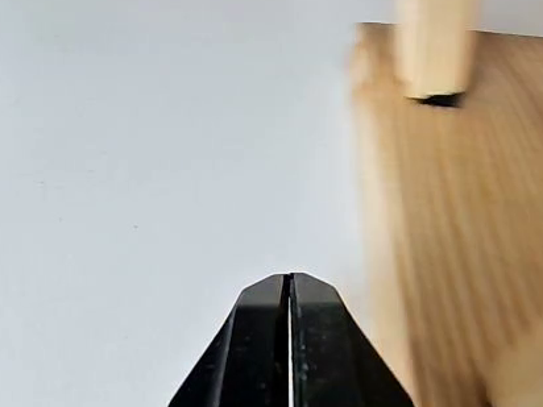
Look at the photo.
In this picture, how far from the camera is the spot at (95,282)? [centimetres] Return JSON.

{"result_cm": 11.5}

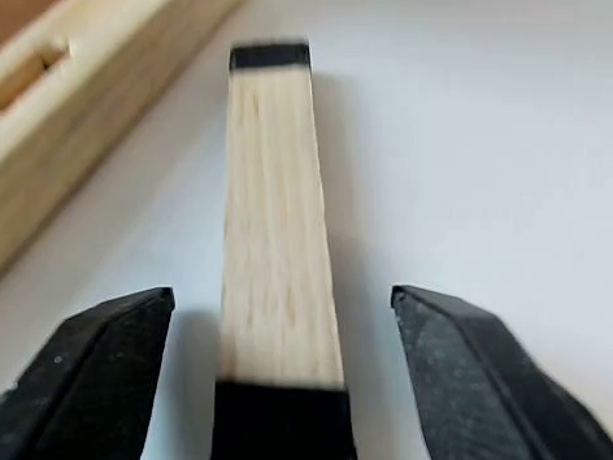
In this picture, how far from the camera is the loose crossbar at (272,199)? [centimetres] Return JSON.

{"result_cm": 10.3}

